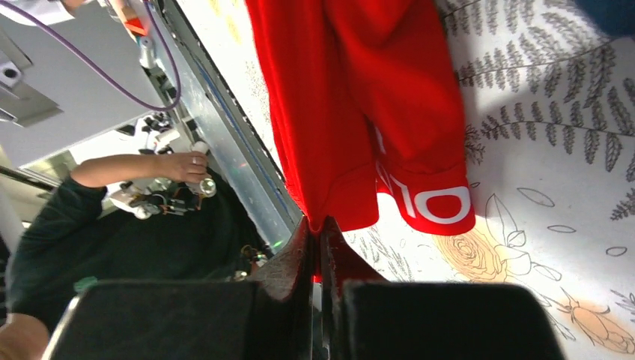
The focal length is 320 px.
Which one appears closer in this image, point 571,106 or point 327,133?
point 571,106

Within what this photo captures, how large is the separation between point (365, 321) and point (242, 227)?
1.04 m

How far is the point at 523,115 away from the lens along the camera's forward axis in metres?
0.10

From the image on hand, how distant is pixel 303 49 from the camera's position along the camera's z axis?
0.341 feet

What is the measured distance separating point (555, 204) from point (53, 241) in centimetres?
105.7

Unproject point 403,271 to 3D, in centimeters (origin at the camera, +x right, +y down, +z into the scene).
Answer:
(6.1, 6.4, 23.6)

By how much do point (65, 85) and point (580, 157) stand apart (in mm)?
2405

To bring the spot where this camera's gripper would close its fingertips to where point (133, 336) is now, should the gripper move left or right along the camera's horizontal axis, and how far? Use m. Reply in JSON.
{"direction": "left", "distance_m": 0.017}

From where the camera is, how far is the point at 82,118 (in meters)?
2.00

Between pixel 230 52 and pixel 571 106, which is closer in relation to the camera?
pixel 571 106

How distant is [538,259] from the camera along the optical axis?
12.5cm

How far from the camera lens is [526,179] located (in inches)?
4.39

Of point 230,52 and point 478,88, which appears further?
point 230,52

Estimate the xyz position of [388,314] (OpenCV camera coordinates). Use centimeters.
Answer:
(0.7, 1.3, 3.1)

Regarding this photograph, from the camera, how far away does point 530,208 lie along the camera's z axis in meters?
0.12

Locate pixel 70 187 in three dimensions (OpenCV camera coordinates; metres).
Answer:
(-0.635, 0.010, 0.812)

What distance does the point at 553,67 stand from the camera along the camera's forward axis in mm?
87

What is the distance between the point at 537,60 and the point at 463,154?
4.0 centimetres

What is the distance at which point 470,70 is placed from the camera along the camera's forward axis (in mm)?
108

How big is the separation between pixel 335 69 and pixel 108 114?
2409 millimetres

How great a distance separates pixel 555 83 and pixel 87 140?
8.616 feet

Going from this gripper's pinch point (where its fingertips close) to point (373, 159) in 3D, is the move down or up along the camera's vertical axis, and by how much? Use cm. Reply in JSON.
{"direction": "up", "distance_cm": 2.9}

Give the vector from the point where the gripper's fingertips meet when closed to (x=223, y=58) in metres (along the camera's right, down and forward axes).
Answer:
(-0.104, -0.154, 0.200)

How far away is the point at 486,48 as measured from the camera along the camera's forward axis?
0.327ft

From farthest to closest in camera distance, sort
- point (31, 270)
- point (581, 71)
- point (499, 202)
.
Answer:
point (31, 270)
point (499, 202)
point (581, 71)

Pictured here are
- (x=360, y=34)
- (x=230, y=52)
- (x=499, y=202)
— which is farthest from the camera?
(x=230, y=52)

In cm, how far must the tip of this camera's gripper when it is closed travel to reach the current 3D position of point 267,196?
38.5
